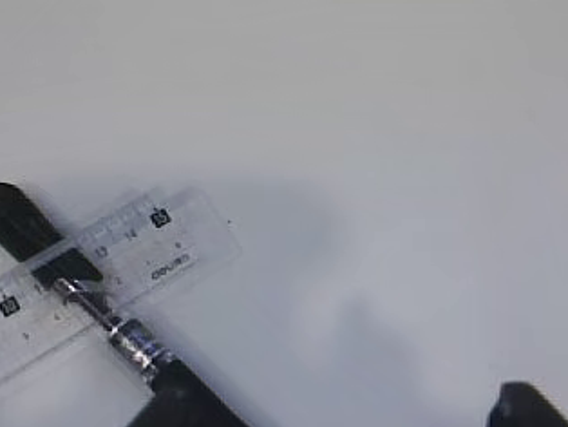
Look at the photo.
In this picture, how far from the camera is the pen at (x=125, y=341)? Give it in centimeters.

25.9 cm or so.

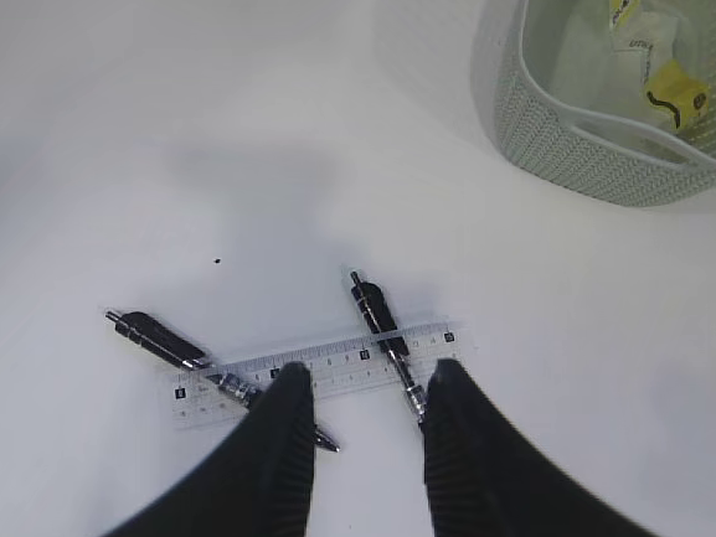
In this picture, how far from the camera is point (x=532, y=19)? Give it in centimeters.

42.8 cm or so.

